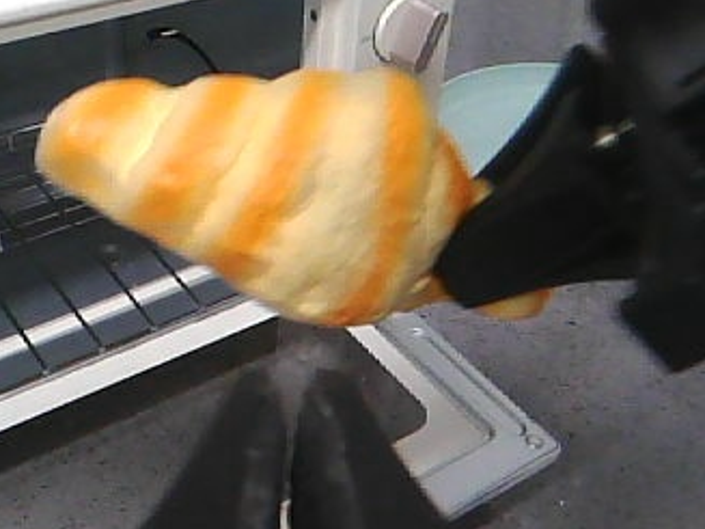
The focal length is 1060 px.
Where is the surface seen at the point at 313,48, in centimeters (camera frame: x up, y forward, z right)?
(9.9, 48.3, -1.8)

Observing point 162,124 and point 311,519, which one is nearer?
point 311,519

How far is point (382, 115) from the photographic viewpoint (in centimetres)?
27.6

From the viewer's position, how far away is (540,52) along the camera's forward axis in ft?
2.721

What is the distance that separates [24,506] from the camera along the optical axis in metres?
0.442

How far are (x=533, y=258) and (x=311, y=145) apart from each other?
0.223 feet

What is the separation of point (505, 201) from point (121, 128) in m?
0.103

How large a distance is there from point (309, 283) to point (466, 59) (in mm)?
563

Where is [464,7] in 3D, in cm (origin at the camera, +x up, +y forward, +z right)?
(21.8, 89.1, 9.6)

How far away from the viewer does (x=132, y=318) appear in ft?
1.562

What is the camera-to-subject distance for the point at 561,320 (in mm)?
569

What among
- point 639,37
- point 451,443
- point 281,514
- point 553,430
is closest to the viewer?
point 281,514

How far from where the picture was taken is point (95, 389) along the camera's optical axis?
44.7cm

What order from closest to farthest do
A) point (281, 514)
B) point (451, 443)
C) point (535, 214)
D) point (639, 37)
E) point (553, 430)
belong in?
point (281, 514), point (639, 37), point (535, 214), point (451, 443), point (553, 430)

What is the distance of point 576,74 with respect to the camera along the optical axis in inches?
10.46

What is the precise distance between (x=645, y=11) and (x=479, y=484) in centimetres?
22.7

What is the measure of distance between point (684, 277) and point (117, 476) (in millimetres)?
285

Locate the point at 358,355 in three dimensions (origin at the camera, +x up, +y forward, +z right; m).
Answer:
(-0.041, 0.497, 0.003)

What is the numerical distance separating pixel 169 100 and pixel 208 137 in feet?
0.059

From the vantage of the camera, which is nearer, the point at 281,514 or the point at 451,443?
the point at 281,514

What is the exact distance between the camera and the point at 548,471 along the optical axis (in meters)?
0.485

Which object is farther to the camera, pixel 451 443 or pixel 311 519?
pixel 451 443

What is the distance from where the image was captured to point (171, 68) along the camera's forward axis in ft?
1.879
